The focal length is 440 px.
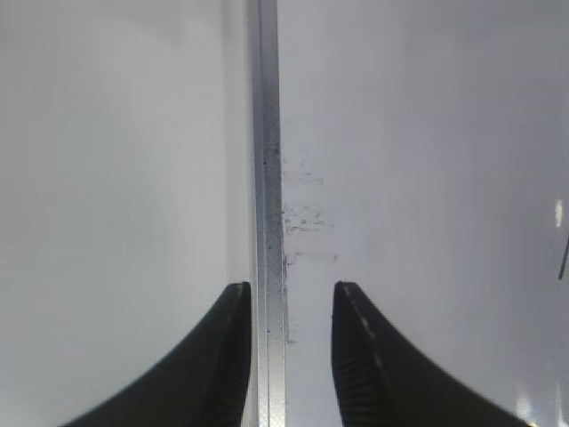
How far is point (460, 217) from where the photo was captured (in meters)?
0.294

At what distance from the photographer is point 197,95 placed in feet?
0.890

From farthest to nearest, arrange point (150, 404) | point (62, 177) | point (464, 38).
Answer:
point (464, 38) > point (62, 177) > point (150, 404)

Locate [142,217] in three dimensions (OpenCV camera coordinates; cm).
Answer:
(-8.6, 1.2, 26.7)

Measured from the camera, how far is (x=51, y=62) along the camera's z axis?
25.8 centimetres

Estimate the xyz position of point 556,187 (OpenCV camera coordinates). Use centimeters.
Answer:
(18.8, -0.8, 30.5)

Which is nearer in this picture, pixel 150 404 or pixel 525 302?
pixel 150 404

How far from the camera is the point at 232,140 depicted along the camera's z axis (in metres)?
0.275

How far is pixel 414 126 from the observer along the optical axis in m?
0.288

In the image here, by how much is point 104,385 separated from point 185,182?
131mm

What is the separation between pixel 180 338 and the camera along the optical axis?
27.2 centimetres

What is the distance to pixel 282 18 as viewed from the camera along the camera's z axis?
275 millimetres

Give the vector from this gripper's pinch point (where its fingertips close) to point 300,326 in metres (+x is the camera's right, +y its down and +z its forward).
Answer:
(0.007, 0.047, 0.160)

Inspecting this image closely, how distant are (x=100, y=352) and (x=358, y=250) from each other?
0.170 metres

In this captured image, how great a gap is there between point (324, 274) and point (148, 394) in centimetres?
21.9

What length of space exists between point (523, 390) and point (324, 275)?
0.165 m

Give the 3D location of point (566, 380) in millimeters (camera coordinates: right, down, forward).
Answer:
(200, 129, 311)

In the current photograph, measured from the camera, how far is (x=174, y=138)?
0.884 ft

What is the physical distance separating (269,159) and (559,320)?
232mm

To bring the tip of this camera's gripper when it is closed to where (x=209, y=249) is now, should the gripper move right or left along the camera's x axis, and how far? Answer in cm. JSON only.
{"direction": "left", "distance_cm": 5.0}

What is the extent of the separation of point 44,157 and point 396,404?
0.253m

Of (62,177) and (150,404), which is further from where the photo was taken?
(62,177)

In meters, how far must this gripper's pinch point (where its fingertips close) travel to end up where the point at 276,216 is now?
0.159

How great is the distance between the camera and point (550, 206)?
304mm

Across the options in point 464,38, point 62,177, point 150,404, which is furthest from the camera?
point 464,38

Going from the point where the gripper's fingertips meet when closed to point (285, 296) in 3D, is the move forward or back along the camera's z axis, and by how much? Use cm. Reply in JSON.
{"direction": "forward", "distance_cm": 15.8}

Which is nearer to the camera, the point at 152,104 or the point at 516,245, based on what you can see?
the point at 152,104
